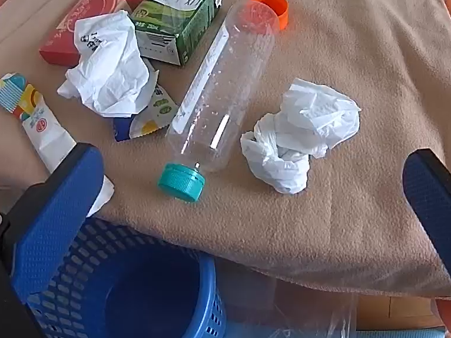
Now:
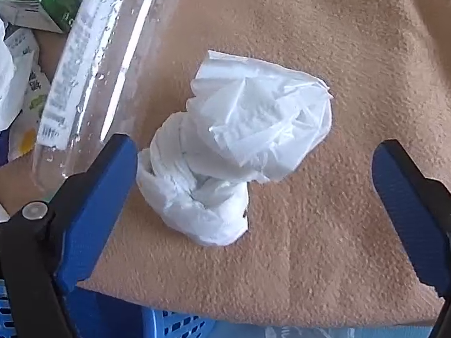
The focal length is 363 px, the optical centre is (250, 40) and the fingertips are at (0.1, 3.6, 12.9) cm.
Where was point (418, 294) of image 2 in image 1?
[413, 238]
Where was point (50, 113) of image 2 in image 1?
[185, 103]
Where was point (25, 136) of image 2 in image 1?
[146, 124]
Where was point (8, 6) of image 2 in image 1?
[141, 37]
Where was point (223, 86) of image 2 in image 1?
[305, 95]
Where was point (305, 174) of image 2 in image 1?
[341, 157]
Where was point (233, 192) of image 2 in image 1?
[302, 158]
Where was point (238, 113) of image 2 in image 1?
[314, 107]
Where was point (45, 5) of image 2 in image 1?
[177, 41]
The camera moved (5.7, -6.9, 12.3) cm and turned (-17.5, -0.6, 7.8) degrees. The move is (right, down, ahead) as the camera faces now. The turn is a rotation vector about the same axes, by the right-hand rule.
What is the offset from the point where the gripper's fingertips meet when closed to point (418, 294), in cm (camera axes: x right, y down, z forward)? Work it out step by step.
Same point in image 1: (413, 238)
Lens distortion: too large to triangulate
Depth by eye ≈ 13.3 cm
Right of the camera ≈ 8.4 cm
Down from the camera ≈ 12.7 cm
From the fingertips = (right, down, depth) - fingertips = (8.4, 12.7, 13.3) - (0.1, 3.6, 12.9) = (8.3, 9.1, 0.4) cm
Would closing now pinch that exact spot? no
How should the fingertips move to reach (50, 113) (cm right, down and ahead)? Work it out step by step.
Same point in image 1: (185, 103)
Lens distortion: too large to triangulate
Depth by eye ≈ 16.9 cm
Right of the camera ≈ -10.6 cm
Down from the camera ≈ 3.9 cm
From the fingertips = (right, down, depth) - fingertips = (-10.6, 3.9, 16.9) - (0.1, 3.6, 12.9) = (-10.7, 0.3, 4.0) cm
Would closing now pinch that exact spot? no
